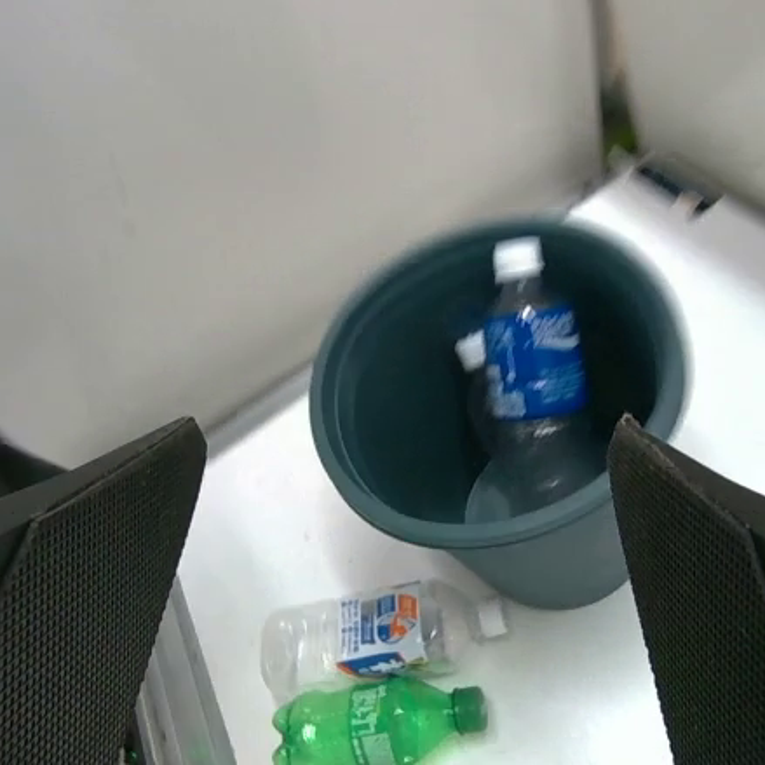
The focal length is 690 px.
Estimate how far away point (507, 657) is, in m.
0.54
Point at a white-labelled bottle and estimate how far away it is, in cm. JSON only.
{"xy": [419, 626], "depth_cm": 51.6}
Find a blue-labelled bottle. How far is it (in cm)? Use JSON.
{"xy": [546, 455], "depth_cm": 44.9}
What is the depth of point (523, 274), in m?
0.45
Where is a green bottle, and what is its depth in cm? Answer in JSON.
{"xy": [387, 722], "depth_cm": 48.8}
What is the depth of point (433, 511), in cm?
53.9
